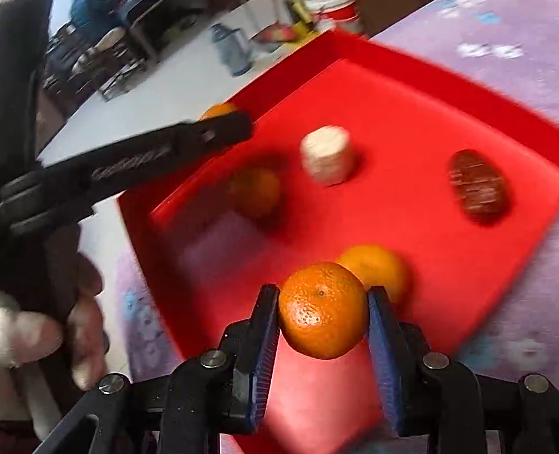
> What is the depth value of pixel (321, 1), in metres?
Approx. 1.528 metres.
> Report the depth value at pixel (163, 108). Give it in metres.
Approx. 2.228 metres.
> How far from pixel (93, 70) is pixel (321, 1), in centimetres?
Approx. 258.7 centimetres.
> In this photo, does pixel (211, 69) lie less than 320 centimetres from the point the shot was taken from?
Yes.
